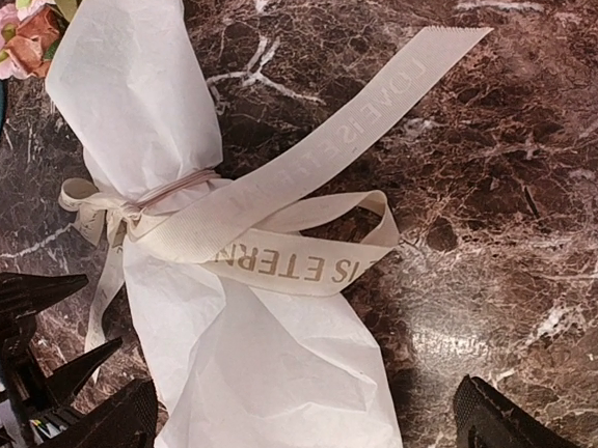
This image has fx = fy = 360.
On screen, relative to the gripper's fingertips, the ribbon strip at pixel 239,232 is higher.
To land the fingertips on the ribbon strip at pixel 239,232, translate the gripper 2.8 centimeters left, 2.0 centimeters up and 6.9 centimeters forward.
